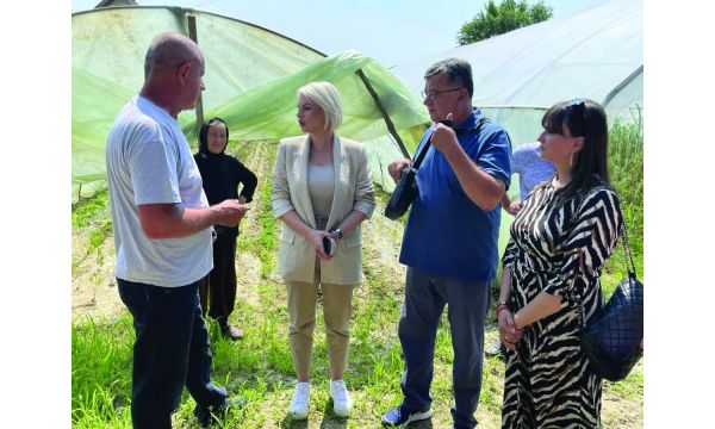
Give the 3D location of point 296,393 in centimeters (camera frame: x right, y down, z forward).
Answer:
(-33, 97, 281)

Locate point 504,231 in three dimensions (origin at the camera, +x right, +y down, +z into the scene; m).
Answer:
(1.37, 0.16, 4.83)

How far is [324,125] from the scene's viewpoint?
256 centimetres

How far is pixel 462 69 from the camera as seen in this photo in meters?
2.23

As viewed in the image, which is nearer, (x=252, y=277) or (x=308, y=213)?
(x=308, y=213)

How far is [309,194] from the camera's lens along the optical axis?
2.57 meters

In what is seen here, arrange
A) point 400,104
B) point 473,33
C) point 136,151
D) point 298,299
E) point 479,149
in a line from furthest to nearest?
point 473,33
point 400,104
point 298,299
point 479,149
point 136,151

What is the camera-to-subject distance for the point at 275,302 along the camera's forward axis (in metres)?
4.73

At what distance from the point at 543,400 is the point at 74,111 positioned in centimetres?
336

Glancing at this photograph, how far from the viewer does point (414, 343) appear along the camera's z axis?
258 centimetres

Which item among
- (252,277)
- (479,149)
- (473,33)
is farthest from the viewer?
(473,33)

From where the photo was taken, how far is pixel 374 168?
7445 millimetres

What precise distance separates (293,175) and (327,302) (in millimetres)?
672

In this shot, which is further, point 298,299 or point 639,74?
point 639,74

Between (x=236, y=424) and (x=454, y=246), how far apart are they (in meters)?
1.50

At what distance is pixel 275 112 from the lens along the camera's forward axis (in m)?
3.82

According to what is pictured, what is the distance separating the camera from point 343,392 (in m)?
2.88

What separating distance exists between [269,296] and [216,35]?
230 cm

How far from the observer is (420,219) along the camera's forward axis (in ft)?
7.91

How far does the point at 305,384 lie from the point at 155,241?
1.34 meters

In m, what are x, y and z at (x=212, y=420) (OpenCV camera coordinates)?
(-0.76, 1.08, 2.72)

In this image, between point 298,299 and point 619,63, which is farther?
point 619,63

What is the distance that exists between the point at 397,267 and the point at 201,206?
12.5 feet
